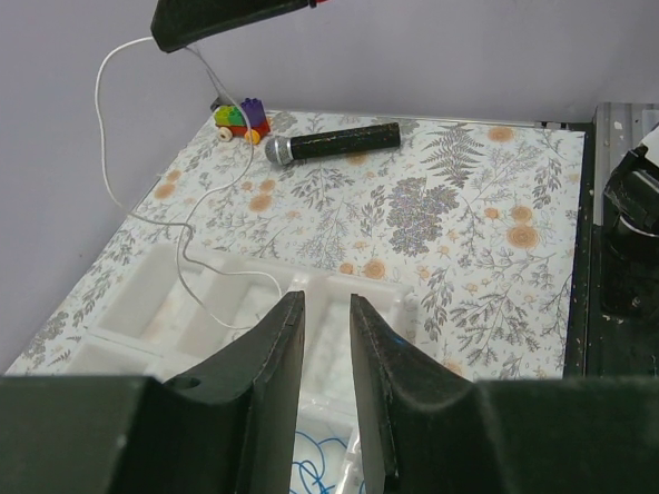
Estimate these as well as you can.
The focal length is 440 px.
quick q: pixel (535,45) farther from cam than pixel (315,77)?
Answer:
Nope.
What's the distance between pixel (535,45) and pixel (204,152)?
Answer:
60.1 cm.
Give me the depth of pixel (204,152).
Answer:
84.8 cm.
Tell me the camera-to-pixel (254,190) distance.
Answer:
74.8 cm.
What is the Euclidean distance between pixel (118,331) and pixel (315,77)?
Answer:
57.3 cm.
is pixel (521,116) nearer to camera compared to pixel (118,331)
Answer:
Nope.
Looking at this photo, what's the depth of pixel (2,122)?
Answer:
58.6 cm.
